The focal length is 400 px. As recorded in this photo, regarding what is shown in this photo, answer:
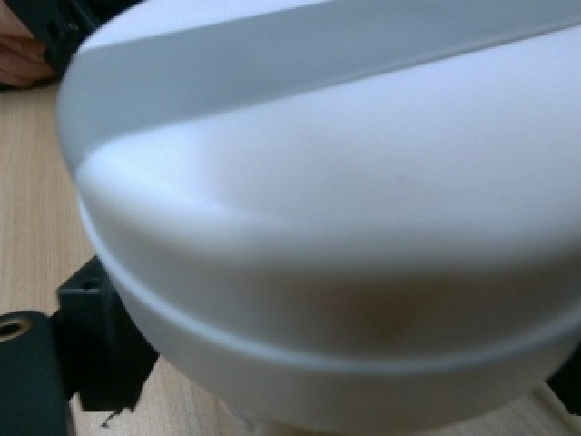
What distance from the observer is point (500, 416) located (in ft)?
0.41

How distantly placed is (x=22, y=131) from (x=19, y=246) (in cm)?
10.7

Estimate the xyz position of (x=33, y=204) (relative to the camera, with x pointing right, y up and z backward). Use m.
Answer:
(-0.135, 0.007, -0.205)

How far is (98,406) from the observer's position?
7.3 centimetres

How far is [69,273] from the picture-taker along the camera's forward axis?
0.17m

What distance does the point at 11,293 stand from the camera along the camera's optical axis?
16.7 cm

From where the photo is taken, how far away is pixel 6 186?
0.22 meters

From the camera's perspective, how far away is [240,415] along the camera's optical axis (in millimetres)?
127

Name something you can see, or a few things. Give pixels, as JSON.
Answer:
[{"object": "container", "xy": [362, 182]}]

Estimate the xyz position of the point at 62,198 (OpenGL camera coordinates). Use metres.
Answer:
(-0.120, 0.010, -0.207)

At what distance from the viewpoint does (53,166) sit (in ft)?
0.75

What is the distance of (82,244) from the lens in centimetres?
18.5

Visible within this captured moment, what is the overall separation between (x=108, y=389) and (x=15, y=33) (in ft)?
0.89
